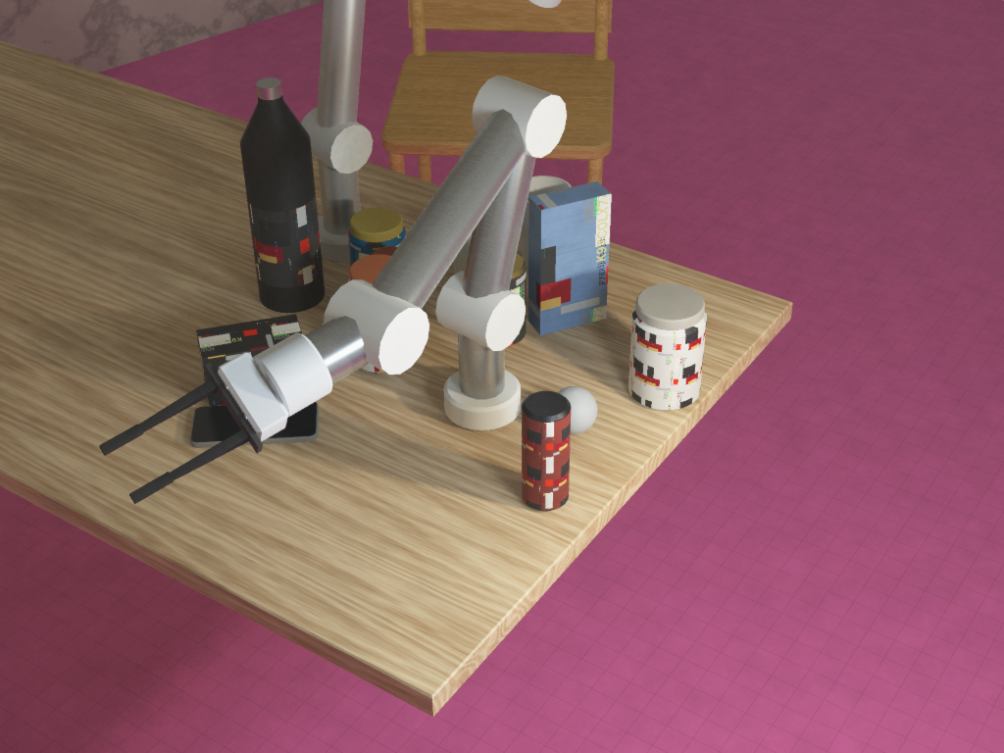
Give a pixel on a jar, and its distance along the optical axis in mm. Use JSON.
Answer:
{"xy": [667, 347], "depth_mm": 1711}

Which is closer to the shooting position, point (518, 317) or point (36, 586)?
point (518, 317)

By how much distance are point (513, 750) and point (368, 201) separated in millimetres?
847

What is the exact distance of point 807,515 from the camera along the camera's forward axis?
2602 mm

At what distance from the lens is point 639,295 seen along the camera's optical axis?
173.5cm

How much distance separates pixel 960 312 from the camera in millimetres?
3110

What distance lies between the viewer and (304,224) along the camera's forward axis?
1883mm

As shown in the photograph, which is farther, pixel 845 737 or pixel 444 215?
pixel 845 737

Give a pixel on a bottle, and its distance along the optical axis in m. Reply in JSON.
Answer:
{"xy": [281, 204], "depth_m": 1.851}

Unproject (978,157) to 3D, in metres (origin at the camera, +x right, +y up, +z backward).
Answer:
(1.188, 0.547, -3.659)

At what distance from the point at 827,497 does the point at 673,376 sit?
1006 millimetres

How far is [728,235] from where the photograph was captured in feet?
11.047

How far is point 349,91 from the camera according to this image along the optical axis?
192.6 centimetres

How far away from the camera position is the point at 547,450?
1.573 m

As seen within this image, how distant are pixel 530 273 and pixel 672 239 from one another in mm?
1531

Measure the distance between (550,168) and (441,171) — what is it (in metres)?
0.269

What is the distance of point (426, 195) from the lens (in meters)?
2.198

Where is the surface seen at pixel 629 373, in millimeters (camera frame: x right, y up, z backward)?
(155, 4, -1782)

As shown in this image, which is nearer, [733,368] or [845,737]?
[733,368]
